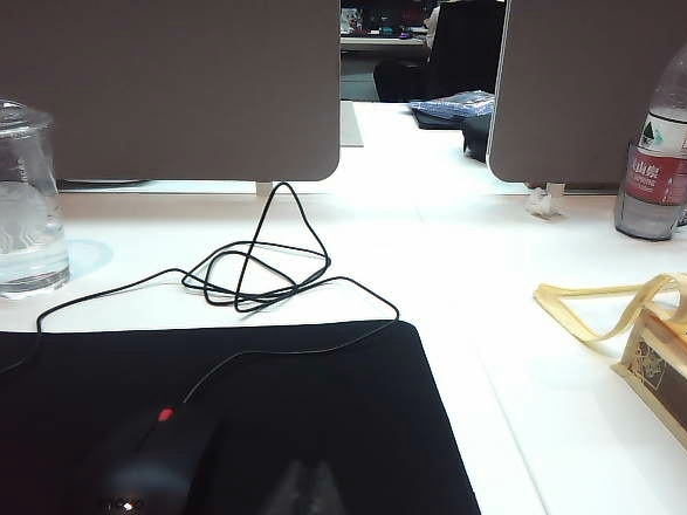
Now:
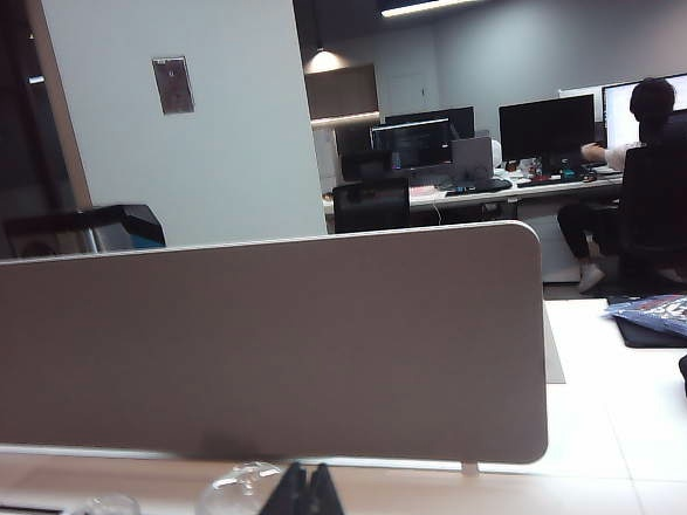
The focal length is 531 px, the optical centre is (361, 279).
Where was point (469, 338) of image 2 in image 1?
[267, 29]
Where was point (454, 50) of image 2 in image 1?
out of view
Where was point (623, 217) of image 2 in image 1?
[431, 66]
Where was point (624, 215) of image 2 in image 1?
[432, 65]
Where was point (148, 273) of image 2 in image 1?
out of view
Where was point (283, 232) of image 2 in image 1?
hidden
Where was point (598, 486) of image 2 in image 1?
[383, 199]
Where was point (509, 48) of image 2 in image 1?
out of view
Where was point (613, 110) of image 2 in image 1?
out of view
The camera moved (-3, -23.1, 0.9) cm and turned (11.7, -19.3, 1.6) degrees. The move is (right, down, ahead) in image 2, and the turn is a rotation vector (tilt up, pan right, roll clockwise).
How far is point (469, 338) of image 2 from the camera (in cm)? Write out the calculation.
Same point in image 1: (267, 29)
Lens distortion: small
Corrected for the turn = (267, 29) rotated by (-11.7, 19.3, -1.6) degrees = (443, 153)
Disparity in y = 153 − 338 = -185 px
Pixels from centre = 153 − 279 = -126 px
Depth = (focal length × move down − pixels from centre × move ahead) / disparity = (531 × (-23.1) − (-126) × 0.9) / (-185) = (-12266.1 − (-113.4)) / (-185) = -12152.7 / (-185) = 65.7 cm
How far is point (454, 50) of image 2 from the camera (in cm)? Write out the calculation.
Same point in image 1: out of view, so can't triangulate
Estimated depth ≈ 507.6 cm
